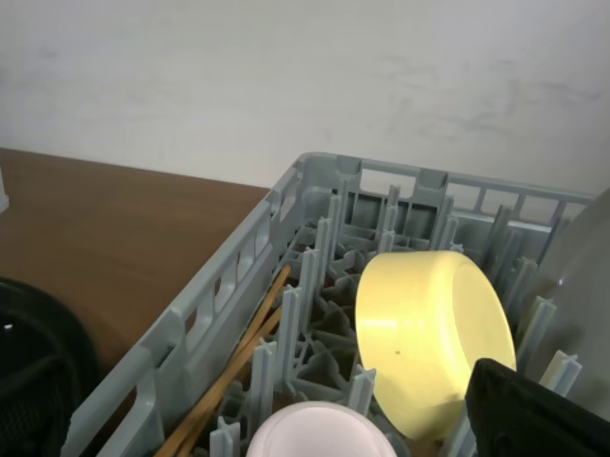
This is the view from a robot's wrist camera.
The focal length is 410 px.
300 mm — is point (437, 133) closer than that to the camera?
(1) No (2) Yes
-> 1
I'd like the distance from the camera to point (112, 312).
(1) 367 mm (2) 211 mm (3) 121 mm (4) 69 mm
-> 1
how far is point (437, 133) from point (305, 155) in real life
(1) 299 mm (2) 206 mm
-> 2
How far away from the viewer does point (586, 147) sit?
(1) 279 mm (2) 562 mm
-> 2
Which lies at a shorter distance from the camera: point (298, 119) or point (305, 155)?
(1) point (298, 119) (2) point (305, 155)
-> 2
Point (341, 359): less than 580 mm from camera?
(1) No (2) Yes
-> 2
What is the true 3D distance from point (586, 147) to point (341, 359)?
(1) 458 mm (2) 662 mm (3) 317 mm (4) 219 mm
-> 1
How far would I have to move to get from point (298, 119) to point (112, 312) in a straight line?
(1) 376 mm (2) 210 mm
-> 1
